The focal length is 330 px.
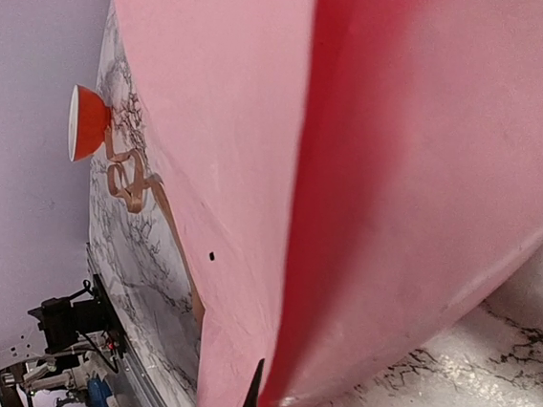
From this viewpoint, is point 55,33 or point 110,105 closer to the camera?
point 110,105

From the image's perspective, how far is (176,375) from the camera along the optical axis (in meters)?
0.300

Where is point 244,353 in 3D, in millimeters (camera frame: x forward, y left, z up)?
(188, 17, -92)

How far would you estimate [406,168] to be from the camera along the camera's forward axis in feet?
0.343

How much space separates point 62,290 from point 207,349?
67.0cm

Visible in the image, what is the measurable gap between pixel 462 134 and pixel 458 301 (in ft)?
0.180

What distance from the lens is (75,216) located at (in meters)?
0.664

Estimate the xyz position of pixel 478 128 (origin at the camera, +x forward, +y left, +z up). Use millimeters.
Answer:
(86, -64, 23)

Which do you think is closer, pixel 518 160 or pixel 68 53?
pixel 518 160

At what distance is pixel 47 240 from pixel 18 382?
60.8 cm

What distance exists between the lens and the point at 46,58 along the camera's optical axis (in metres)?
0.514

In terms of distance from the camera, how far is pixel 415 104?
0.332ft

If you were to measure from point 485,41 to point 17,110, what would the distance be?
0.735 m

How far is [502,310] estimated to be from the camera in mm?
85

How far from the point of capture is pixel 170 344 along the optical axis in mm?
300

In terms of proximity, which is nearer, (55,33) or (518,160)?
(518,160)

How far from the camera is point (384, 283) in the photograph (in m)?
0.112
